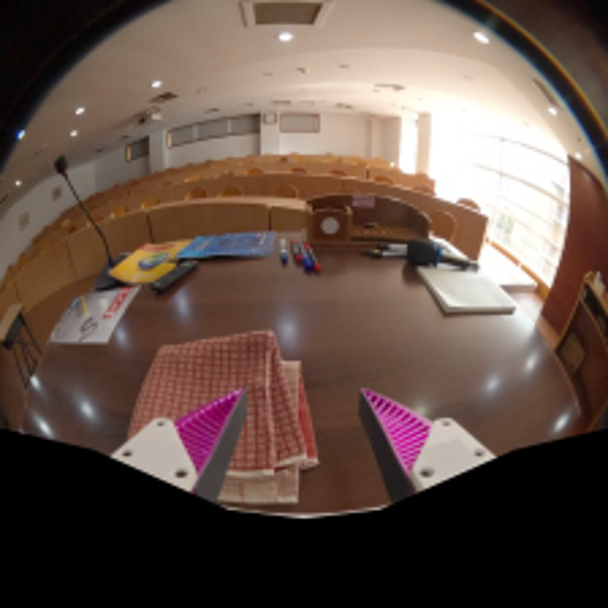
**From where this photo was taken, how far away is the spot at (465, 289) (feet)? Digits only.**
1.6

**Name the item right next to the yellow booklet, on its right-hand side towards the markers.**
a blue booklet

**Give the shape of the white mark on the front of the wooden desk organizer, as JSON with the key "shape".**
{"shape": "circle"}

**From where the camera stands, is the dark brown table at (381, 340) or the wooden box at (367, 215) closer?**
dark brown table

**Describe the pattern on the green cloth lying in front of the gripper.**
The cloth is red and white, with checks.

